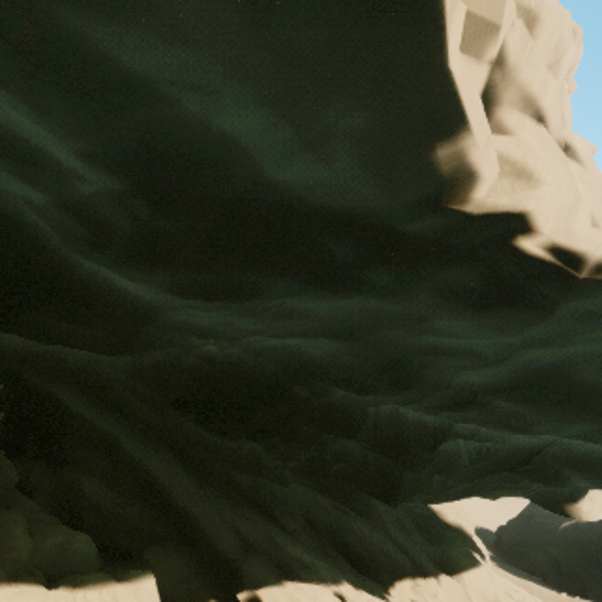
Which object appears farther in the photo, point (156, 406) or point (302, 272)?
point (156, 406)

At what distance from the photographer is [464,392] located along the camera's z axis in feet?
40.7

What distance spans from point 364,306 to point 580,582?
5305 cm

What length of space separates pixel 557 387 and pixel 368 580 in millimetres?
9329

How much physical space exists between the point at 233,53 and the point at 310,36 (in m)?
0.52

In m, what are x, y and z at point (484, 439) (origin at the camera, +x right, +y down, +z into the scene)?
(3.92, 2.88, 15.33)

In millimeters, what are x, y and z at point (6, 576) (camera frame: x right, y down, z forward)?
(-3768, 3428, 7865)

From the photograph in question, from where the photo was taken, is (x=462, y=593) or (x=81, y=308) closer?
(x=81, y=308)

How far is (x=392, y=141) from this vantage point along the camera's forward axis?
5.30m

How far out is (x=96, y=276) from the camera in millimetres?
9573

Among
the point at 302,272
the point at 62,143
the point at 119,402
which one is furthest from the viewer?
the point at 119,402

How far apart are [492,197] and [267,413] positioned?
872 cm

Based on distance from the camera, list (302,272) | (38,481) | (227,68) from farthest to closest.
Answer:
1. (38,481)
2. (302,272)
3. (227,68)

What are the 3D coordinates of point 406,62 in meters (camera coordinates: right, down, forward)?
(0.73, -1.69, 4.19)

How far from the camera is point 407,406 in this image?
42.2 ft

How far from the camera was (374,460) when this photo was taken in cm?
1578

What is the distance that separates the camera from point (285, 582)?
1438 cm

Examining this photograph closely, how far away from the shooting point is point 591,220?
24.5 ft

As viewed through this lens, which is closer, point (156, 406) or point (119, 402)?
point (156, 406)

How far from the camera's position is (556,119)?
7458mm

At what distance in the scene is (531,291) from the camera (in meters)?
7.28

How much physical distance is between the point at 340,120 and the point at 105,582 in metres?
6.98

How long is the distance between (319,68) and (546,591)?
171 feet
